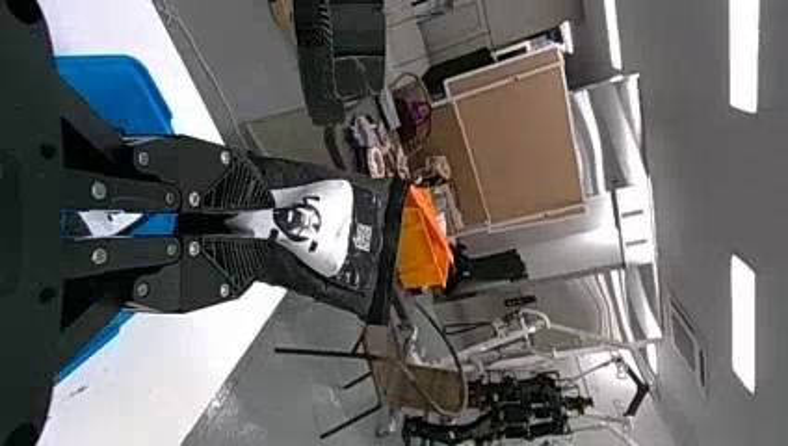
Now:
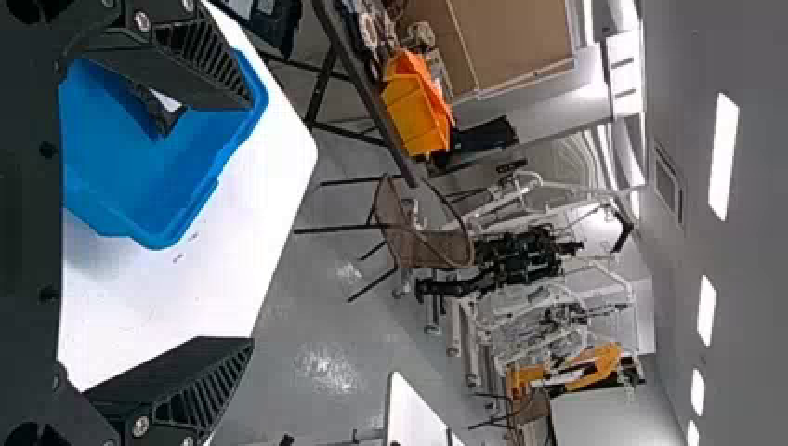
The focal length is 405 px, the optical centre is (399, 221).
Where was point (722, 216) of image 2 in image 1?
[750, 387]
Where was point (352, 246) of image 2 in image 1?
[335, 372]
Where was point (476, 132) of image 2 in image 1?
[485, 262]
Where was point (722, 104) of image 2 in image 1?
[736, 267]
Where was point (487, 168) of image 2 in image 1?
[495, 299]
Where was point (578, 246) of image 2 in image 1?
[587, 402]
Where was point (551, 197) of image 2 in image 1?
[559, 341]
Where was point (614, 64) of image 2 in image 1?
[624, 213]
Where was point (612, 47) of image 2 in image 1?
[622, 198]
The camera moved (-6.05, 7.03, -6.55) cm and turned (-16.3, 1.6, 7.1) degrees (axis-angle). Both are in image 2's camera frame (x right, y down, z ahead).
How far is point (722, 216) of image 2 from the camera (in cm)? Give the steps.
In image 1: (750, 387)
Lens distortion: small
With the camera's turn undone = (750, 387) rotated by (16.3, -1.6, -7.1) degrees = (722, 222)
Disparity in y = 222 − 216 = 6 px, too small to triangulate
Depth ≈ 349.3 cm
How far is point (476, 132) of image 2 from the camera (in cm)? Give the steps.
In image 1: (485, 262)
Lens distortion: small
With the camera's turn undone = (485, 262) rotated by (16.3, -1.6, -7.1) degrees = (472, 136)
Disparity in x = 472 − 476 = -4 px, too small to triangulate
Depth ≈ 514.5 cm
